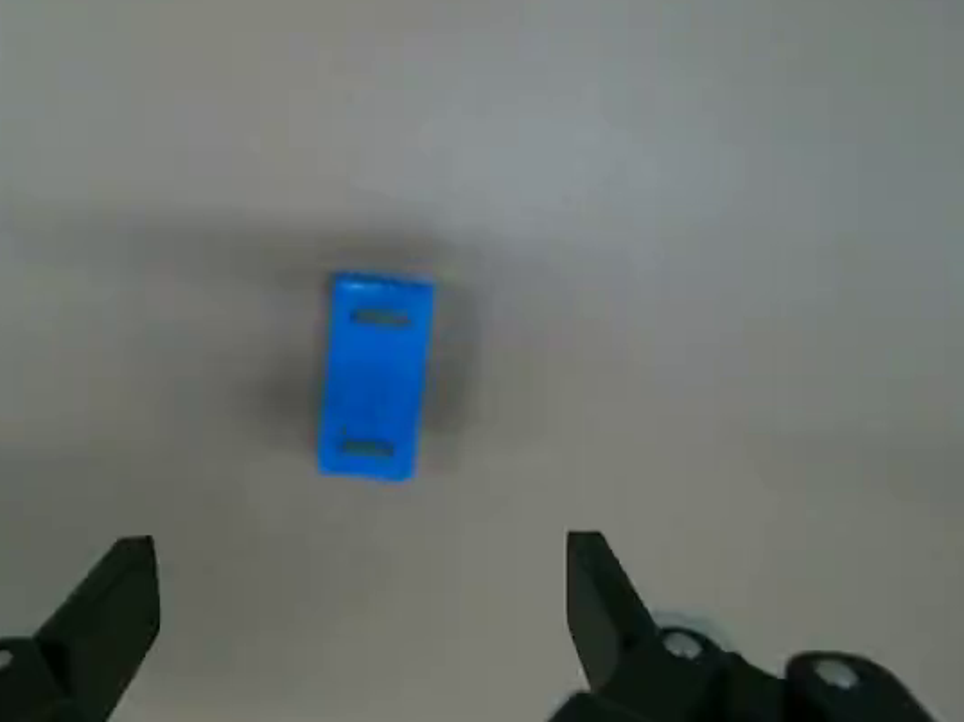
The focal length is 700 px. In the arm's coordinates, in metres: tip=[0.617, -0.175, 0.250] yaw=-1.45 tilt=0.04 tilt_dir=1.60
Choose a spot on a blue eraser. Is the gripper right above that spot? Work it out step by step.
Blue eraser: pixel (381, 313)
Going straight down, the gripper lands at: (409, 353)
Offset right in the image ≈ -0.014 m
Offset up in the image ≈ 0.022 m
Image right, in the arm's axes = (cos(yaw), sin(yaw)) = (cos(-1.45), sin(-1.45)) = (0.121, -0.993)
Image up, in the arm's axes = (-sin(yaw), cos(yaw)) = (0.993, 0.121)
Move = offset right × image right + offset up × image up = -0.014 × (0.121, -0.993) + 0.022 × (0.993, 0.121) = (0.020, 0.017) m
New position = tip + move = (0.617, -0.175) + (0.020, 0.017) = (0.637, -0.158) m
Length of the move = √(0.020² + 0.017²) = 0.026 m
Lined up (within 0.02 m)? 0.026 ≥ 0.02, so no
